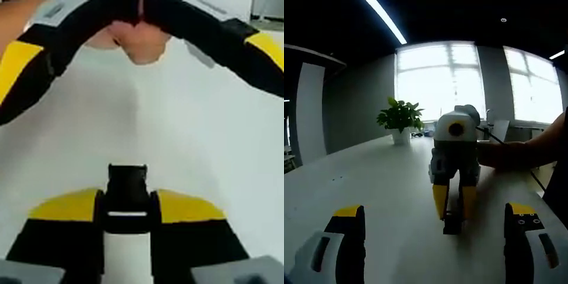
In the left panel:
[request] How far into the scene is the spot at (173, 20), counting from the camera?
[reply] Roughly 20 centimeters from the viewpoint.
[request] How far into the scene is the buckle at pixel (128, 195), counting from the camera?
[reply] Roughly 13 centimeters from the viewpoint.
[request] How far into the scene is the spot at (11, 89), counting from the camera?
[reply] Roughly 13 centimeters from the viewpoint.
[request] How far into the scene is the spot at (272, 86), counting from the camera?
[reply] Roughly 16 centimeters from the viewpoint.
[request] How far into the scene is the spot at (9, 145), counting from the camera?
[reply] Roughly 23 centimeters from the viewpoint.
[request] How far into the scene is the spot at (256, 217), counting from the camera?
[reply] Roughly 19 centimeters from the viewpoint.
